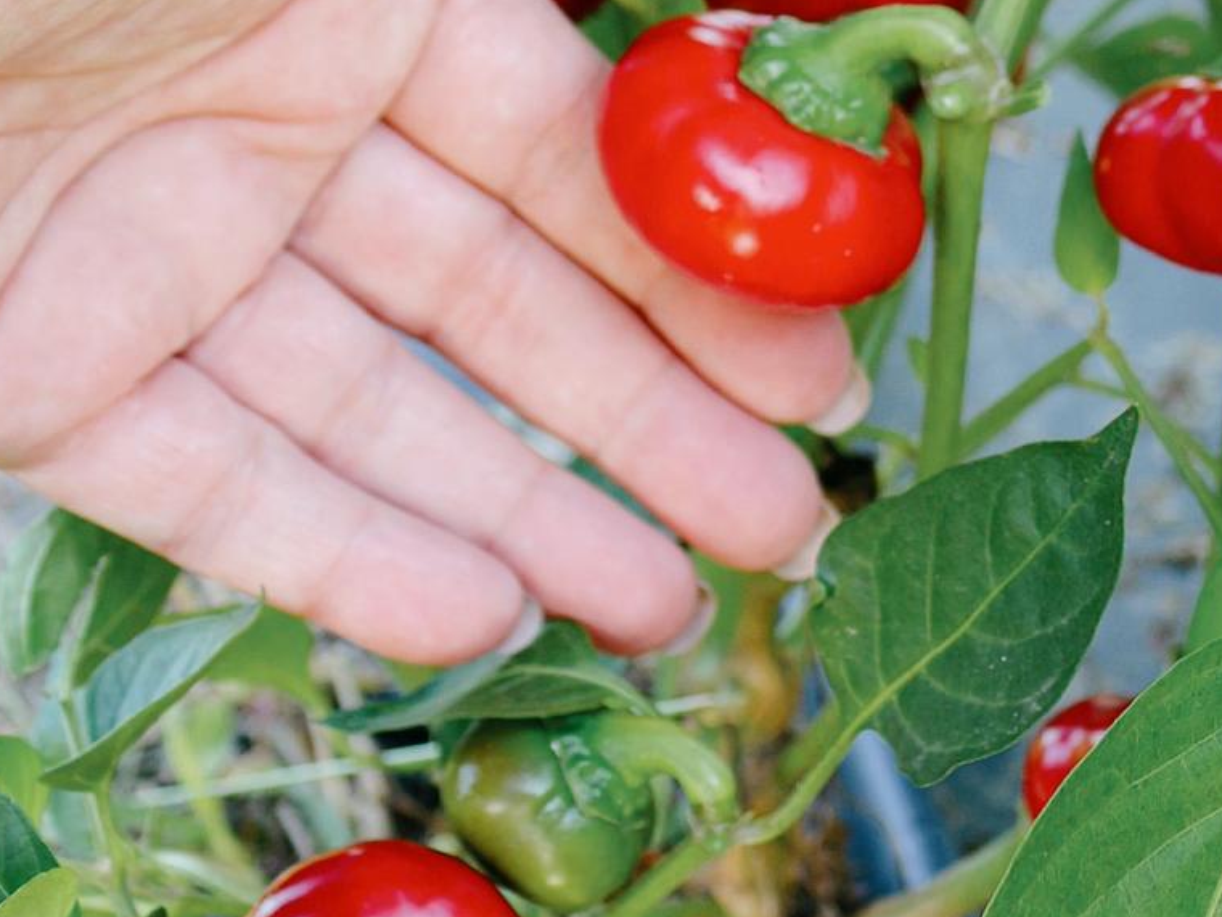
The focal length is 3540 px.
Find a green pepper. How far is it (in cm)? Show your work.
Pixel: (573, 798)
Opposite edges: (449, 818), (729, 773)
Apparent span = sqrt((729 - 449)**2 + (818 - 773)**2) = 284 px
True span ~ 3.8 cm
Distance from the camera = focal length * true span / apparent span = 3540 * 3.8 / 284 = 47.4 cm
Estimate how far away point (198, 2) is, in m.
0.50
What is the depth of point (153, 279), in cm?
51.0
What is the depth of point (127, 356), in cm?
50.5
